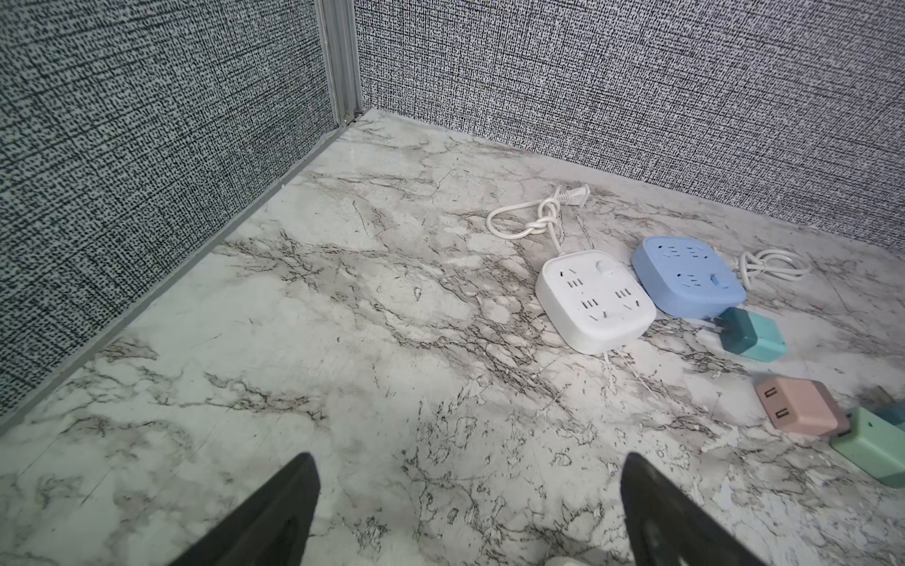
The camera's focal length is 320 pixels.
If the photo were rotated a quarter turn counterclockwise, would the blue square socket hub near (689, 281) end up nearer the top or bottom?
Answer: top
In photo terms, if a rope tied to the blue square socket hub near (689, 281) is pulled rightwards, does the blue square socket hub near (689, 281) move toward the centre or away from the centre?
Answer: away from the centre
